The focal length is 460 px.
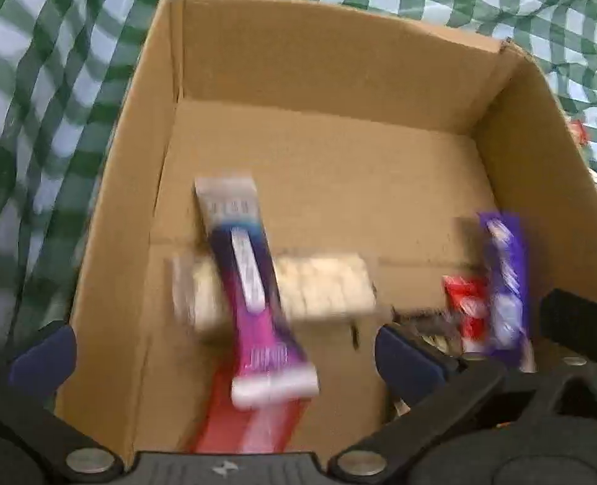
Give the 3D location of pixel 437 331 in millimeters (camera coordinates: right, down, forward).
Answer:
(85, 54, 266)

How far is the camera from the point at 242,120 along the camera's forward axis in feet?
1.116

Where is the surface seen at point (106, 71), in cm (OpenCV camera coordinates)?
(-17.6, -16.0, 38.2)

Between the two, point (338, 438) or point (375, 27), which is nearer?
point (338, 438)

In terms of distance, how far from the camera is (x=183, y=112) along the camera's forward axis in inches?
13.09

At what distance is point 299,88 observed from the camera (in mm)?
337

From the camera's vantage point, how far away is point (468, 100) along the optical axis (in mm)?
342

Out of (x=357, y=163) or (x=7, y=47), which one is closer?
(x=7, y=47)

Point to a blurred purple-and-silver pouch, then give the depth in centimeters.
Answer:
(252, 289), 23.5 centimeters

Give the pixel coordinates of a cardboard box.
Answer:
(142, 172)

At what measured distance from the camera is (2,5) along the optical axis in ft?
0.764

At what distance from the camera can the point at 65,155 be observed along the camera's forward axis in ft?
1.076

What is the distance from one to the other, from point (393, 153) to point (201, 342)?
207mm

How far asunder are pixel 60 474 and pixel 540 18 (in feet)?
2.040

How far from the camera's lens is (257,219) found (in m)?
0.268

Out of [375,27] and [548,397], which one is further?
[375,27]

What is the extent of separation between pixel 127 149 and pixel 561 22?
1.838ft

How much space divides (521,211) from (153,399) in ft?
0.909

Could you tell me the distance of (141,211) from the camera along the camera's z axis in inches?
9.85

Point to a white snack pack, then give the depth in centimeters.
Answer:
(328, 289), 26.0 centimeters
